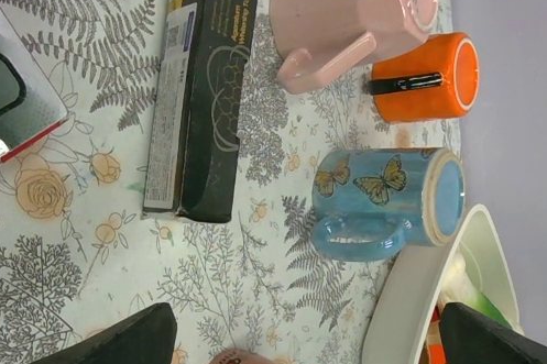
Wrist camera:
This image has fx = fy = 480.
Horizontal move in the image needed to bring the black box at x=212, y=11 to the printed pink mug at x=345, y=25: right.
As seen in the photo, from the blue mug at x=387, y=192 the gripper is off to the left.
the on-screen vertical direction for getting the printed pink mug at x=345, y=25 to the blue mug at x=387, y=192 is down
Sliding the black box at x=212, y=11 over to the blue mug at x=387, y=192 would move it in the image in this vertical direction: down.
